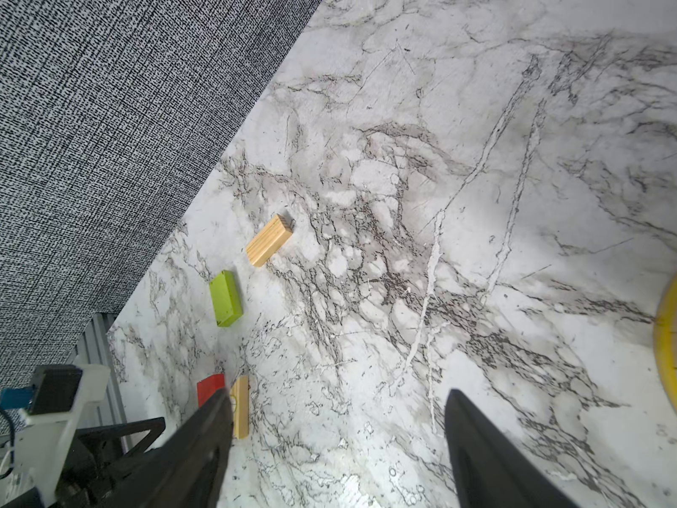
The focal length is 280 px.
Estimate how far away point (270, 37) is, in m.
0.486
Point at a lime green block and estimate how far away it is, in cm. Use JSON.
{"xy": [222, 284], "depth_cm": 35.8}
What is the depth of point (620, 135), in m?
0.208
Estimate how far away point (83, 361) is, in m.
0.508
